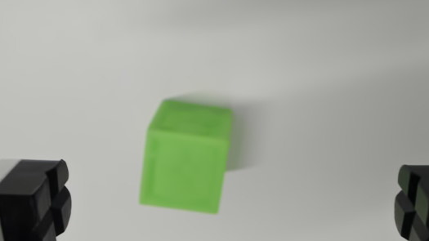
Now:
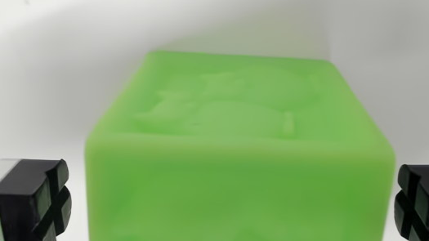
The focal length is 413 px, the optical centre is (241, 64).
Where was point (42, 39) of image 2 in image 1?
[127, 90]
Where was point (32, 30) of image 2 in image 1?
[124, 86]
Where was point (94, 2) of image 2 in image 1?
[148, 79]
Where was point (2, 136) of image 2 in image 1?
[105, 124]
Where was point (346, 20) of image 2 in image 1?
[238, 94]
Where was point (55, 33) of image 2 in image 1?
[132, 88]
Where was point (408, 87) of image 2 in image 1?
[261, 120]
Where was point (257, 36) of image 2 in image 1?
[206, 96]
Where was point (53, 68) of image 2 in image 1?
[130, 100]
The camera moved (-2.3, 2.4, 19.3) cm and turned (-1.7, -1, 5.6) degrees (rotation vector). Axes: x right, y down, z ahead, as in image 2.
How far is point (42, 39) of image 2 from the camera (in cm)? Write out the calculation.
In image 1: (127, 90)
Lens distortion: small
Without the rotation = (127, 90) rotated by (1.7, 1, -5.6) degrees = (137, 88)
Shift in x = 137 - 42 = 95 px
Pixels from centre = 137 - 241 = -104 px
Depth = (focal length * move right - pixels from centre * move ahead) / shift = (413 * (-2.3) - (-104) * 19.3) / 95 = (-949.9 - (-2007.2)) / 95 = 1057.3 / 95 = 11.1 cm
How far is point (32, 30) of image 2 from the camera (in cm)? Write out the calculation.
In image 1: (124, 86)
Lens distortion: small
Without the rotation = (124, 86) rotated by (1.7, 1, -5.6) degrees = (134, 85)
Shift in x = 134 - 32 = 102 px
Pixels from centre = 134 - 241 = -107 px
Depth = (focal length * move right - pixels from centre * move ahead) / shift = (413 * (-2.3) - (-107) * 19.3) / 102 = (-949.9 - (-2065.1)) / 102 = 1115.2 / 102 = 10.9 cm
